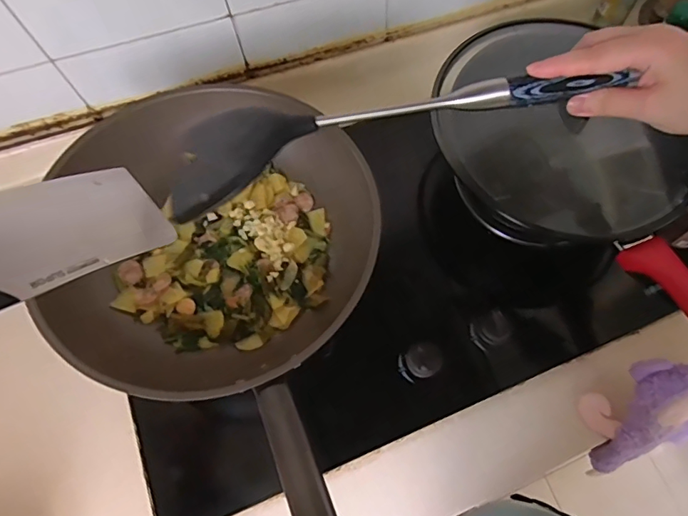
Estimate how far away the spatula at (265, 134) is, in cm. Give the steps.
Edge pixels: (170, 219), (640, 71)
Actual size ≈ 38.1 cm
Apparent size = √((640 − 170)² + (219 − 71)²) = 493 px
Focal length ≈ 480 px
Depth = focal length × actual size / apparent size = 480 × 38.1 / 493 = 37.1 cm
